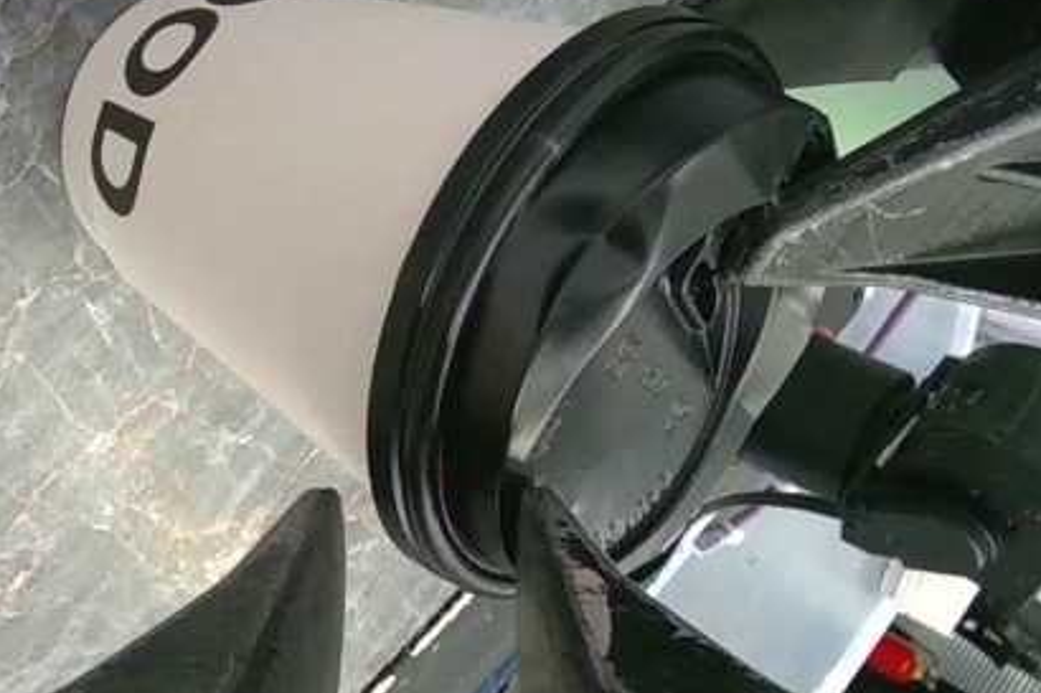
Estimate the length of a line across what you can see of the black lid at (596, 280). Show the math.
Actual size ≈ 8.0 cm
Edge pixels: (493, 591), (686, 13)
Apparent size = √((686 − 493)² + (591 − 13)²) = 609 px
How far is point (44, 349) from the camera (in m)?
0.221
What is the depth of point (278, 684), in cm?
8.6
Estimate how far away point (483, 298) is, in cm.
13.1
